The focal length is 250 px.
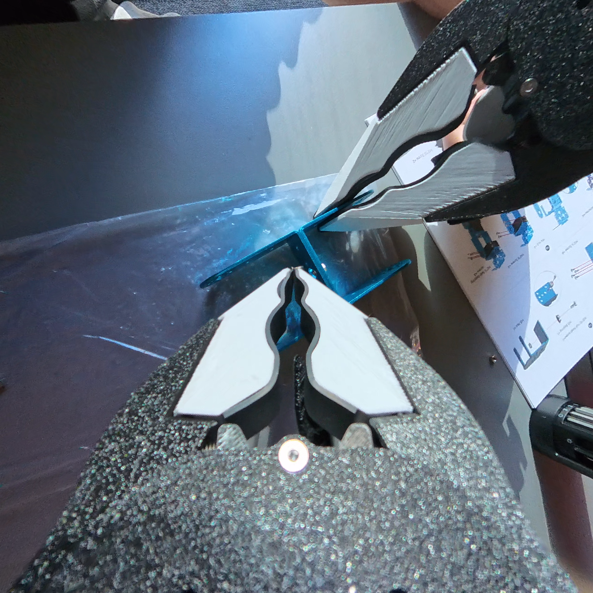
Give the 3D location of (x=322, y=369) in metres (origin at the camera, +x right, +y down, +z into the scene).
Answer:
(0.008, 0.022, 0.075)

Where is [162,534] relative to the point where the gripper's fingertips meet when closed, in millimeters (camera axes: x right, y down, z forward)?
(-21, 55, -111)

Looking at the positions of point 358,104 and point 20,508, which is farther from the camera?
point 358,104

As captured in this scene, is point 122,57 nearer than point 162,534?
No

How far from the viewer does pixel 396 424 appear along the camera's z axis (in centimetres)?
6.1

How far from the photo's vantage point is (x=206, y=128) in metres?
0.16

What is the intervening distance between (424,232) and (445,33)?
118 millimetres

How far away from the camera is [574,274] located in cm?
23.6

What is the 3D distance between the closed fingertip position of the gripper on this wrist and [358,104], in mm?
144

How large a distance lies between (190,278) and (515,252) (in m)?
0.27

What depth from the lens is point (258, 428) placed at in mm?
74

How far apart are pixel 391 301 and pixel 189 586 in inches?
7.18

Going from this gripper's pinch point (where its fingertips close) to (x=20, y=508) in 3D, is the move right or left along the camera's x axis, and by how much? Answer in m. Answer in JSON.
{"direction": "left", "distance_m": 0.142}

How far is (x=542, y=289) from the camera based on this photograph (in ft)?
0.75

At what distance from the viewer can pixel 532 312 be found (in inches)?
8.87

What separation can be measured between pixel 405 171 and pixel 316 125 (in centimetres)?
7.8

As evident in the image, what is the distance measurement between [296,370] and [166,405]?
11.1 cm

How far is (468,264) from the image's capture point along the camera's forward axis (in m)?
0.21

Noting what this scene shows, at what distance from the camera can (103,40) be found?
14.5 centimetres

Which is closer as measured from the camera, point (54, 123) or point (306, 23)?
point (54, 123)

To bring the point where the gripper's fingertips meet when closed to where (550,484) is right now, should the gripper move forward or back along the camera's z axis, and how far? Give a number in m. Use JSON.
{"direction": "forward", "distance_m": 0.075}

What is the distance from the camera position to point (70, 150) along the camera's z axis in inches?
5.50

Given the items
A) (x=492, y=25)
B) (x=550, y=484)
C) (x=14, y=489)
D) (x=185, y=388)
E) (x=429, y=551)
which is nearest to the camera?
(x=429, y=551)

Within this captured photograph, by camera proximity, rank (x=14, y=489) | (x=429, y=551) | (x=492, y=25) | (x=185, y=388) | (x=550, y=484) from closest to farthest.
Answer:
1. (x=429, y=551)
2. (x=185, y=388)
3. (x=492, y=25)
4. (x=14, y=489)
5. (x=550, y=484)

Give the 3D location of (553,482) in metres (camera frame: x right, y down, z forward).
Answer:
(0.235, 0.171, 0.228)

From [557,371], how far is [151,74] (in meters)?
0.40

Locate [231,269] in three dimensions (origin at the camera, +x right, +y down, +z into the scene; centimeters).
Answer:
(-3.9, -1.6, 14.8)
